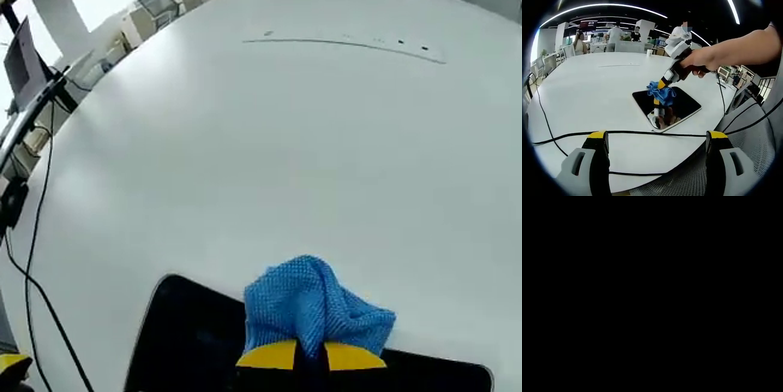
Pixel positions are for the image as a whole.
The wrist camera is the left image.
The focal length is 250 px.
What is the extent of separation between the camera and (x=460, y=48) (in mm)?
253

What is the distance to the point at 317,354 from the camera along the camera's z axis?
3.55 inches

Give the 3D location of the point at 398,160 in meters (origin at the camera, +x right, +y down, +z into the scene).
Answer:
(0.102, -0.029, 0.169)

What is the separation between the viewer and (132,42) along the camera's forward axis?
3.118 metres

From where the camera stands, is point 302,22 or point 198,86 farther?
point 302,22

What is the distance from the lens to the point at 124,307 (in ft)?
0.542

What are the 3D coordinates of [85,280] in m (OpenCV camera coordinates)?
(-0.174, 0.073, 0.192)

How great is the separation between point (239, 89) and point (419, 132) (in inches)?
7.60

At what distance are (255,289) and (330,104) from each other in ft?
0.597

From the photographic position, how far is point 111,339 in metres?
0.153

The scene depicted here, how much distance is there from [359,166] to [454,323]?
12.6 centimetres

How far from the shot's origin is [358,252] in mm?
141

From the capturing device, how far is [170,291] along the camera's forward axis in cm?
15.7

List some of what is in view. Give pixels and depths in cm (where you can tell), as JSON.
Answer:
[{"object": "mirror", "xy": [181, 333]}, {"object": "blue cleaning cloth", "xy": [314, 307], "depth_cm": 10.2}]

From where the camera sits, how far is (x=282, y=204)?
0.173m

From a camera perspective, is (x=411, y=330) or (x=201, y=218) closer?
(x=411, y=330)

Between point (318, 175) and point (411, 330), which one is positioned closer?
point (411, 330)

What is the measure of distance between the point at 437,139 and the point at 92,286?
33.0 centimetres
